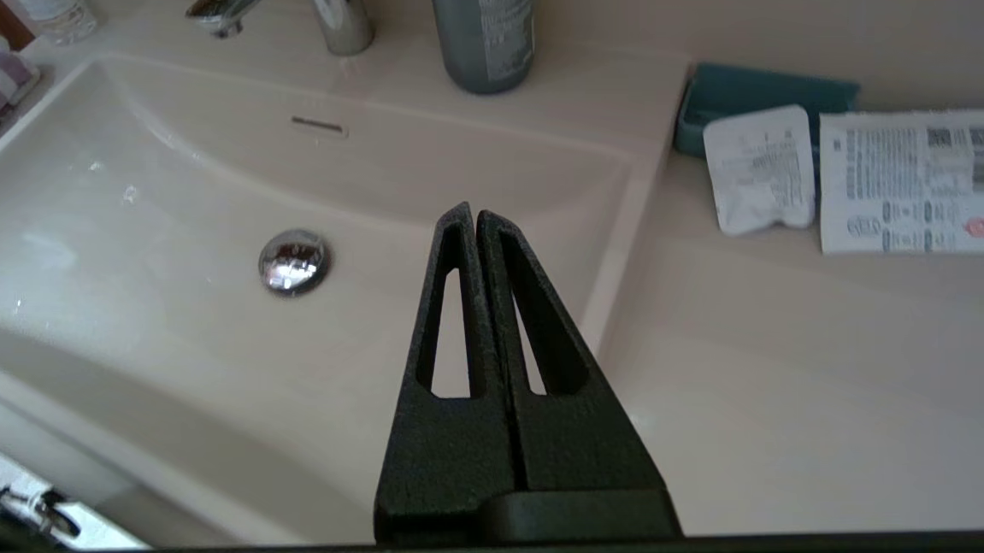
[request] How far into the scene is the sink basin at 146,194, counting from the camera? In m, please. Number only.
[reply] 0.605
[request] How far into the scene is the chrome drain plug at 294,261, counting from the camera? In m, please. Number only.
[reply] 0.520
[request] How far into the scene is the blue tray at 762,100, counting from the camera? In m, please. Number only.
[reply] 0.405
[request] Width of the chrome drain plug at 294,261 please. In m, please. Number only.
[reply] 0.071
